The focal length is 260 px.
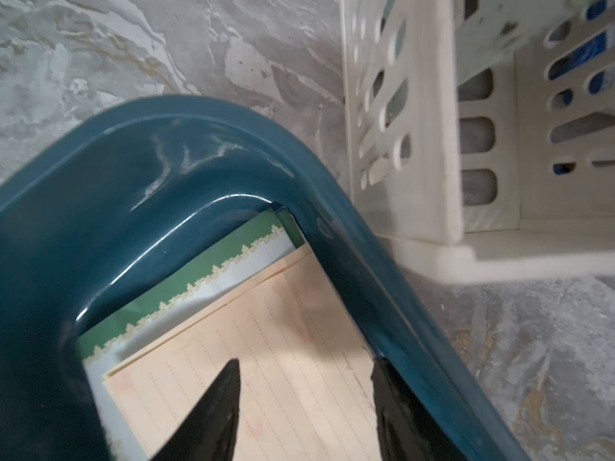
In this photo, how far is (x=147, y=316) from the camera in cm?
12.3

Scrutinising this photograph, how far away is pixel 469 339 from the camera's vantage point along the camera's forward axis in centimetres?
13.4

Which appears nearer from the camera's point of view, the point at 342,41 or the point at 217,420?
the point at 217,420

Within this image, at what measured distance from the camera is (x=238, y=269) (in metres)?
0.120

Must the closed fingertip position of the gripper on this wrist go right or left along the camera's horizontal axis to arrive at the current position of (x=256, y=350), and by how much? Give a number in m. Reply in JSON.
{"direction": "left", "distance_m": 0.025}

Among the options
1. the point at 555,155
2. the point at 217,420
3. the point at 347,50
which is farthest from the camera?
the point at 347,50

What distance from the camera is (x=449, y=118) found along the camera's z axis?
1.71 inches

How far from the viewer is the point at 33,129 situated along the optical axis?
136 millimetres

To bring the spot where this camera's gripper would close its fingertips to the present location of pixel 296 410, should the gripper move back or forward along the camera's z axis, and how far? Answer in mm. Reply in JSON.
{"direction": "forward", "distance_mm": 22}

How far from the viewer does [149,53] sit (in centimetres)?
13.3

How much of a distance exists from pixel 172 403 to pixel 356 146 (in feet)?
0.457

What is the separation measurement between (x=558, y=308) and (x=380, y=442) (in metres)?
0.118

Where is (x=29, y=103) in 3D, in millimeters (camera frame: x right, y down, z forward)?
(-146, -63, 136)

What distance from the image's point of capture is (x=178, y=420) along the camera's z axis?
0.121 meters

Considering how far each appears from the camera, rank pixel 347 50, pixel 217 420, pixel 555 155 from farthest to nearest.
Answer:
pixel 347 50 > pixel 555 155 > pixel 217 420

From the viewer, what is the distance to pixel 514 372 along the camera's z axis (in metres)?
0.135

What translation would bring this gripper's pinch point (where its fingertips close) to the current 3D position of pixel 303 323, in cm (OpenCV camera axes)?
(-0.3, -1.0, 2.2)

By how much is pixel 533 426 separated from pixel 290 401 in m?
0.130

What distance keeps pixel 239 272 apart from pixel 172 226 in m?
0.044

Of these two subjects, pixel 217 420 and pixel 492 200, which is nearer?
pixel 217 420

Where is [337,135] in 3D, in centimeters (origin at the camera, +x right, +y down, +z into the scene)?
(1.5, -4.5, 13.1)

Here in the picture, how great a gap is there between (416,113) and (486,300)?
121 millimetres

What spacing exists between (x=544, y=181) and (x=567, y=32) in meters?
0.055

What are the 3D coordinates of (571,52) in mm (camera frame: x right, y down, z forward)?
(104, -65, 99)

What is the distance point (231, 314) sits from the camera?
0.119 meters

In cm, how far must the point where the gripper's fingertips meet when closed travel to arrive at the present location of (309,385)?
2.7

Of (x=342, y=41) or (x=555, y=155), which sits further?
(x=342, y=41)
